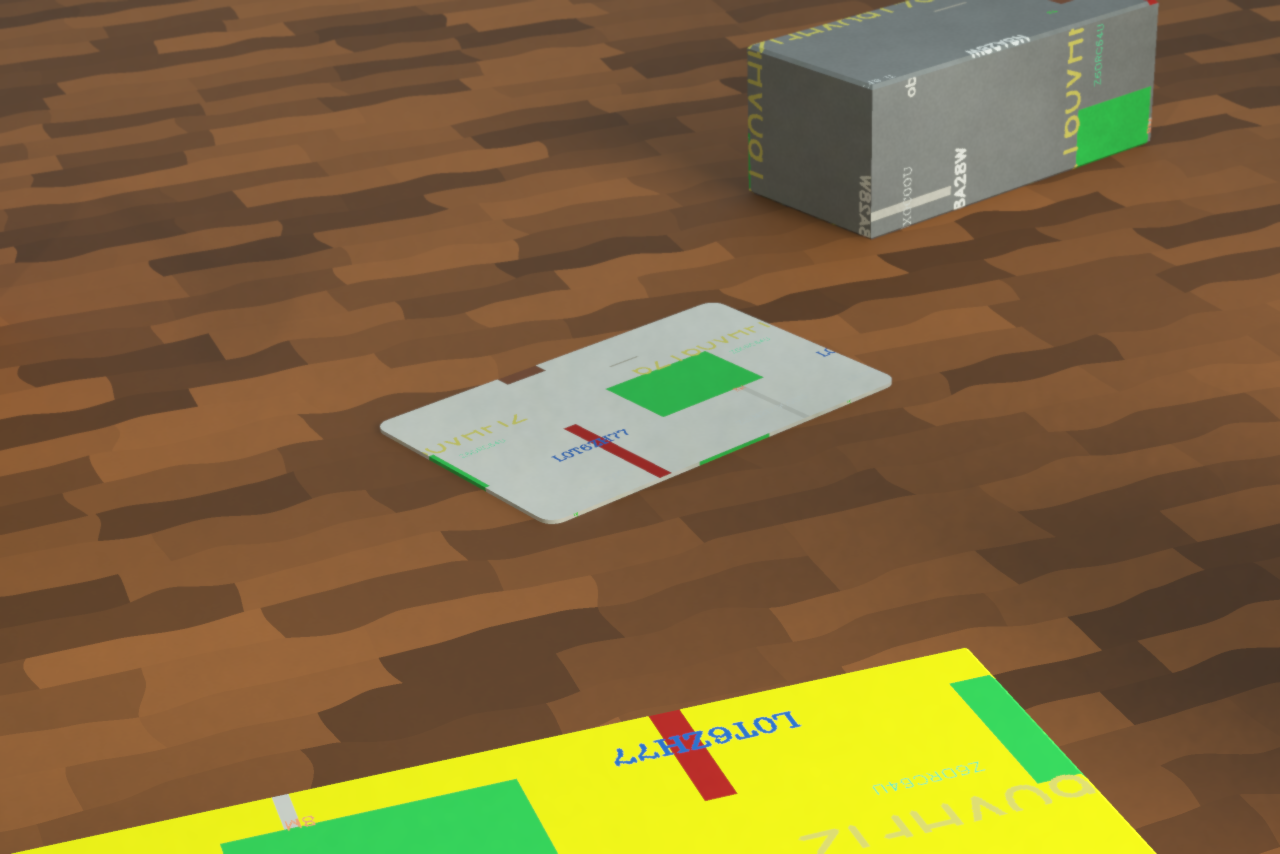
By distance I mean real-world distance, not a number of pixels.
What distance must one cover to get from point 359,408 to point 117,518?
0.190 feet

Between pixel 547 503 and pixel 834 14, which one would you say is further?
pixel 834 14

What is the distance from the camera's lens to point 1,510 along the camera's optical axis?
0.46m

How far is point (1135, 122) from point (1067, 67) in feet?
0.10

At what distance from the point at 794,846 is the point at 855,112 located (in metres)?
0.32

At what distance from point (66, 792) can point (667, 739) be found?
0.442 ft

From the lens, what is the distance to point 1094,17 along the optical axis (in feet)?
1.91

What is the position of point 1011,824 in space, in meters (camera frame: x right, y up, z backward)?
(0.038, -0.040, -0.257)

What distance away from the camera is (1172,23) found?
694 millimetres

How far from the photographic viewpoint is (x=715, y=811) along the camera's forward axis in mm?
261

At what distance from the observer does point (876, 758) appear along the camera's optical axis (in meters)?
0.27

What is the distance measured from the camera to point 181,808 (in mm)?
369

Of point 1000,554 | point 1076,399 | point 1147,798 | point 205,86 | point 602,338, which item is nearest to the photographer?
point 1147,798

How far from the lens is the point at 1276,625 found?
407mm

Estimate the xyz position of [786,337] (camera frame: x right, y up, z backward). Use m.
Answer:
(0.029, 0.018, -0.511)

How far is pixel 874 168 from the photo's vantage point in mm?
551

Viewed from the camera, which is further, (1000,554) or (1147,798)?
(1000,554)
